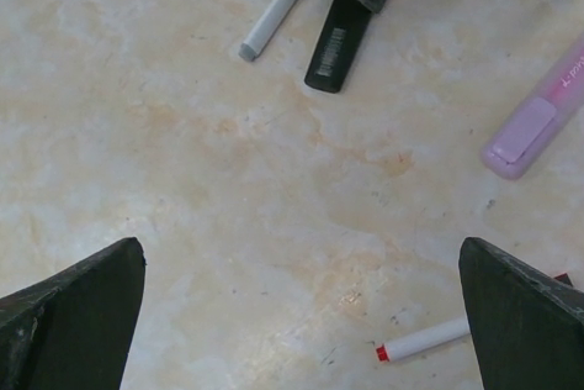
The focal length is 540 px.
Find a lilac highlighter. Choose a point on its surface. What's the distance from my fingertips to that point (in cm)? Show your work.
Where the fingertips would meet: pixel (301, 251), depth ≈ 14.9 cm
Lilac highlighter: pixel (539, 119), depth ≈ 28.8 cm
Forward = object depth − fingertip depth = 28.8 − 14.9 = 13.9 cm
Right of the fingertips ≈ 12.5 cm
Down from the fingertips ≈ -5.2 cm
Straight-line distance = √(forward² + right² + down²) = √(13.9² + 12.5² + (-5.2)²) = 19.4 cm
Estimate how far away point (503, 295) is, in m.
0.116
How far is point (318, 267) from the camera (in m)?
0.305
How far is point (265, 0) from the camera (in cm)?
36.9
